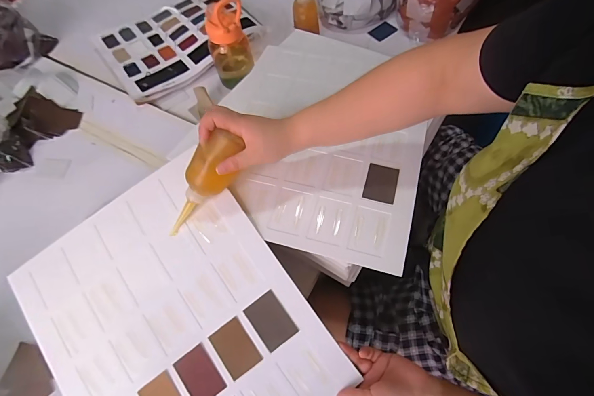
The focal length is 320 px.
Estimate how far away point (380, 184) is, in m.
0.493
